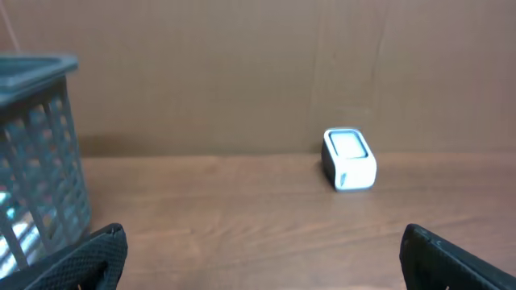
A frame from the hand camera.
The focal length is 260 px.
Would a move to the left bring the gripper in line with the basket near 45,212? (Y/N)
Y
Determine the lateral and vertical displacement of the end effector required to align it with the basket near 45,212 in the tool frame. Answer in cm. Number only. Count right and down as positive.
-25.1, 13.2
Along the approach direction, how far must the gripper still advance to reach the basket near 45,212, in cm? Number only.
16.8
